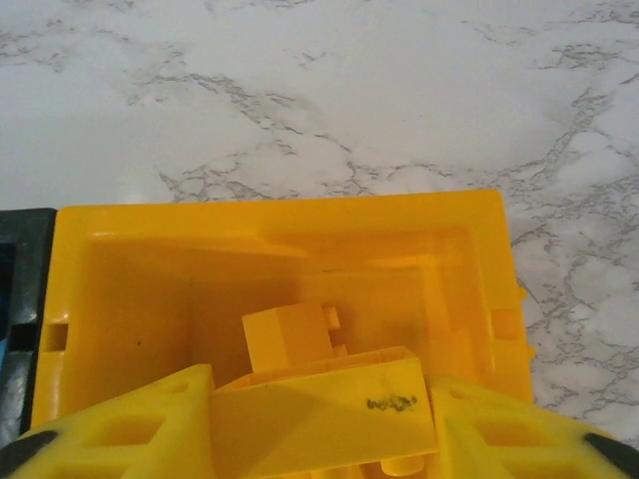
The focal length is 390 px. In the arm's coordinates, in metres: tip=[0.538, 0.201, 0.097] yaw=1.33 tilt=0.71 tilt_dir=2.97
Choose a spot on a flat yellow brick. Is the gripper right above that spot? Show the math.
Flat yellow brick: at (319, 409)
Where the gripper would land: (321, 394)
Gap right in the picture ≈ 0.000 m
Gap up in the picture ≈ -0.001 m
Picture right, in the arm's axes = (cos(yaw), sin(yaw)) = (cos(1.33), sin(1.33)) = (0.238, 0.971)
Picture up, in the arm's axes = (-sin(yaw), cos(yaw)) = (-0.971, 0.238)
Move = gap right × picture right + gap up × picture up = 0.000 × (0.238, 0.971) + (-0.001) × (-0.971, 0.238) = (0.001, 0.000) m
Target = tip + move = (0.538, 0.201) + (0.001, 0.000) = (0.539, 0.201) m
Length of the move = √(0.001² + 0.000²) = 0.001 m
Lined up (within 0.02 m)? 0.001 < 0.02, so yes
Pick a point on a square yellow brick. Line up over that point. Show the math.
Square yellow brick: at (284, 334)
Where the gripper would land: (321, 394)
Gap right in the picture ≈ -0.016 m
Gap up in the picture ≈ 0.017 m
Picture right, in the arm's axes = (cos(yaw), sin(yaw)) = (cos(1.33), sin(1.33)) = (0.238, 0.971)
Picture up, in the arm's axes = (-sin(yaw), cos(yaw)) = (-0.971, 0.238)
Move = gap right × picture right + gap up × picture up = -0.016 × (0.238, 0.971) + 0.017 × (-0.971, 0.238) = (-0.020, -0.011) m
Target = tip + move = (0.538, 0.201) + (-0.020, -0.011) = (0.518, 0.190) m
Length of the move = √((-0.020)² + (-0.011)²) = 0.023 m
Lined up before the move (within 0.02 m)? 0.023 ≥ 0.02, so no
